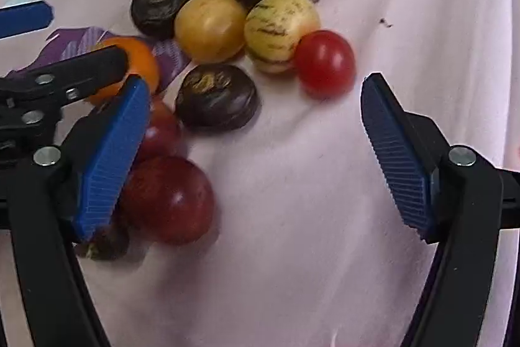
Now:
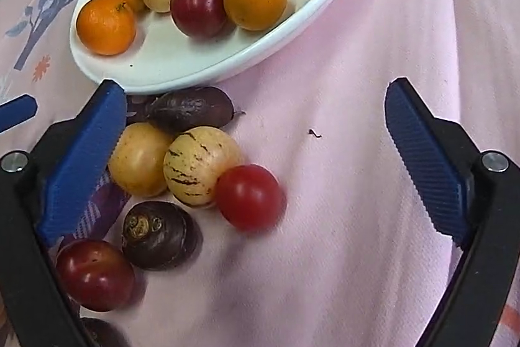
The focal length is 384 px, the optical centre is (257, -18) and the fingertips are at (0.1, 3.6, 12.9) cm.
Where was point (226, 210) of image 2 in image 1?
[303, 70]
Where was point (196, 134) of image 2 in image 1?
out of view
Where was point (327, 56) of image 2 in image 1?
out of view
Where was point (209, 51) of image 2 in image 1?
out of view
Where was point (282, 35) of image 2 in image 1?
out of view
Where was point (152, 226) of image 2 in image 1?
[218, 82]
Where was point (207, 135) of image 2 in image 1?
out of view
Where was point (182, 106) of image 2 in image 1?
out of view
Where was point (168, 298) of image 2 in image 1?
[221, 160]
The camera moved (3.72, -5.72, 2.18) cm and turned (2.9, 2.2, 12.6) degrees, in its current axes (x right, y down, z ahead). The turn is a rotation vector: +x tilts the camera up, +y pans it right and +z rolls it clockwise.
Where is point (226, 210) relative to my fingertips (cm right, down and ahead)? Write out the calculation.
Match in image 1: (303, 70)
Lens distortion: too large to triangulate
Depth by eye: about 14.3 cm
Right of the camera: about -1.3 cm
Down from the camera: about 9.8 cm
Offset = (right, down, depth) - fingertips = (-1.3, 9.8, 14.3) - (0.1, 3.6, 12.9) = (-1.4, 6.2, 1.4) cm
Would the fingertips close on that exact spot? no
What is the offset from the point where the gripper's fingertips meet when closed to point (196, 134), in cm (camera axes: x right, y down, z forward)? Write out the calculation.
Match in image 1: out of view, so can't triangulate
Depth by eye: about 16.5 cm
Right of the camera: about -2.8 cm
Down from the camera: about 7.0 cm
Offset = (right, down, depth) - fingertips = (-2.8, 7.0, 16.5) - (0.1, 3.6, 12.9) = (-2.9, 3.4, 3.6) cm
Would the fingertips close on that exact spot? no
